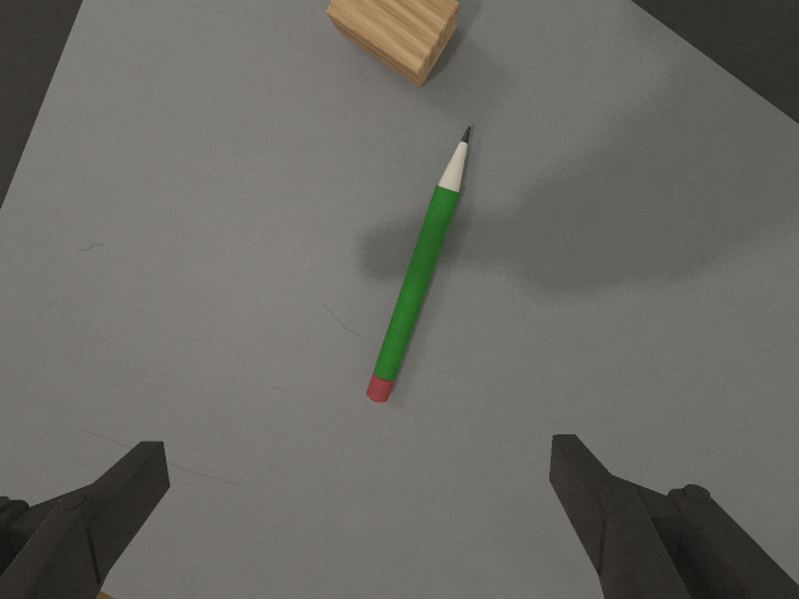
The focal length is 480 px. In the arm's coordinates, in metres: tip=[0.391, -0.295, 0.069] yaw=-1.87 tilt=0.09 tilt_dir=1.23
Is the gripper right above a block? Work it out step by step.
Block: pixel (398, 31)
Spot straight below the gripper: (395, 330)
Gap right in the image ≈ 0.006 m
Gap up in the image ≈ 0.124 m
Image right, in the arm's axes = (cos(yaw), sin(yaw)) = (cos(-1.87), sin(-1.87)) = (-0.295, -0.956)
Image up, in the arm's axes = (-sin(yaw), cos(yaw)) = (0.956, -0.295)
Move = gap right × image right + gap up × image up = 0.006 × (-0.295, -0.956) + 0.124 × (0.956, -0.295) = (0.117, -0.042) m
Goal = tip + move = (0.391, -0.295) + (0.117, -0.042) = (0.508, -0.337) m
Distance to move = √(0.117² + (-0.042)²) = 0.124 m
Lined up (within 0.02 m)? 0.124 ≥ 0.02, so no
